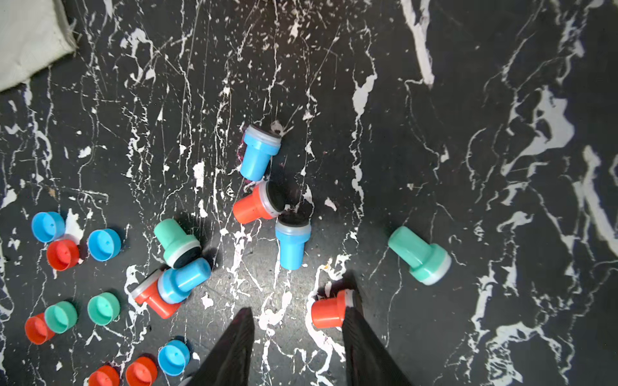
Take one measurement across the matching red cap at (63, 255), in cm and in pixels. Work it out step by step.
Actual span ~ 2.7 cm
Opposite edges: (59, 239), (67, 268)
Apparent span = sqrt((67 - 59)**2 + (268 - 239)**2) = 30 px
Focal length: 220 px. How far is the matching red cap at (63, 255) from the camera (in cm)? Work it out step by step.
Distance from the camera = focal length * actual span / apparent span = 220 * 2.7 / 30 = 19.8 cm
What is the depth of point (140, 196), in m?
0.191
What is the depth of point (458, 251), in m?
0.159
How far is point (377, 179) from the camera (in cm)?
16.3
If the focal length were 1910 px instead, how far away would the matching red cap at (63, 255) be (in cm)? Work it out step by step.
Distance from the camera = focal length * actual span / apparent span = 1910 * 2.7 / 30 = 171.9 cm
